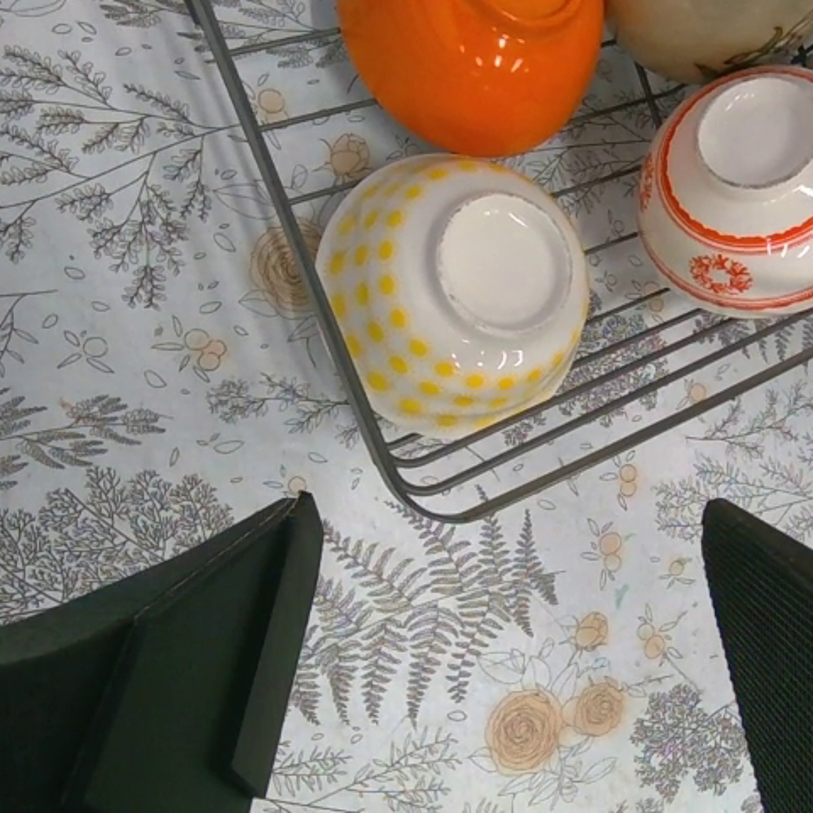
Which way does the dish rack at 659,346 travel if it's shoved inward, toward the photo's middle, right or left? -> left
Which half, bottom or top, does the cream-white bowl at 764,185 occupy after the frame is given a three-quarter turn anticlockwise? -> bottom
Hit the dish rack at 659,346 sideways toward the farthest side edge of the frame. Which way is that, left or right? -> left
